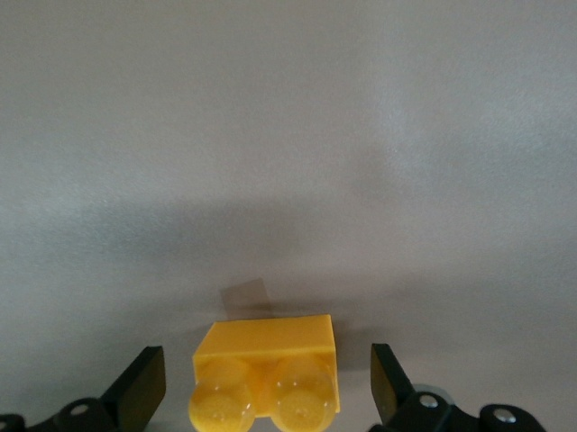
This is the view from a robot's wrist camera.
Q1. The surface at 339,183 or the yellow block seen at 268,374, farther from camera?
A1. surface at 339,183

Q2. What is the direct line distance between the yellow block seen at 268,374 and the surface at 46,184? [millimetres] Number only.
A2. 151

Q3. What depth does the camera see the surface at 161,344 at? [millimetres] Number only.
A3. 190

